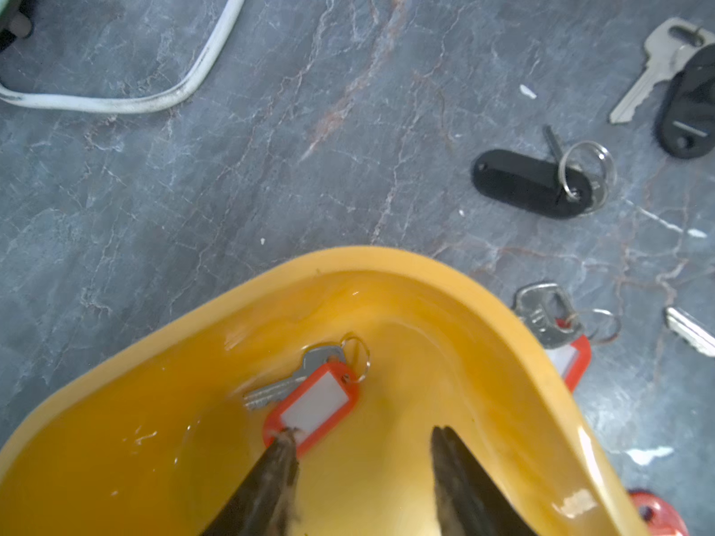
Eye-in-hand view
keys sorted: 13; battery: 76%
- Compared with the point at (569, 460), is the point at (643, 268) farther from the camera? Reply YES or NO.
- YES
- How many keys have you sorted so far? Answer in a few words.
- 13 keys
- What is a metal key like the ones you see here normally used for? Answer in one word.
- Unlocking
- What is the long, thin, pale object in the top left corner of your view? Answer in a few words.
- A white cable or cord
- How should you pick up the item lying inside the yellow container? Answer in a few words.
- Grip the tag gently from its sides
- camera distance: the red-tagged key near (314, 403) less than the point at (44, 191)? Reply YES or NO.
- YES
